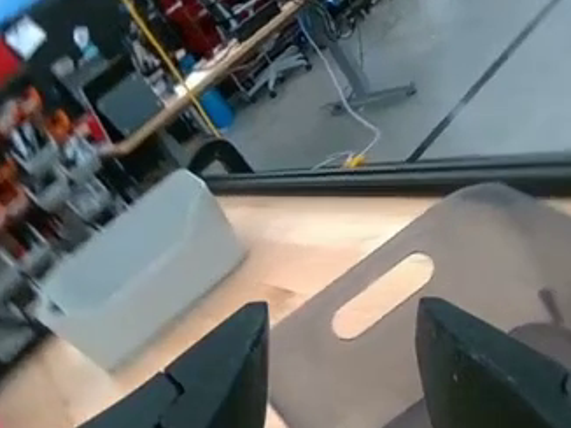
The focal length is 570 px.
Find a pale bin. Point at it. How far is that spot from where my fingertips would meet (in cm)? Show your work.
Where the fingertips would meet: pixel (341, 320), depth ≈ 10.9 cm
Pale bin: pixel (146, 276), depth ≈ 50.9 cm
Forward = object depth − fingertip depth = 50.9 − 10.9 = 40.0 cm
Right of the fingertips ≈ -13.6 cm
Down from the fingertips ≈ 2.8 cm
Straight-line distance = √(forward² + right² + down²) = √(40.0² + (-13.6)² + 2.8²) = 42.3 cm
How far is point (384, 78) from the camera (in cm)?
361.3
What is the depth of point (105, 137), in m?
2.483
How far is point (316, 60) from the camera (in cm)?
503.3
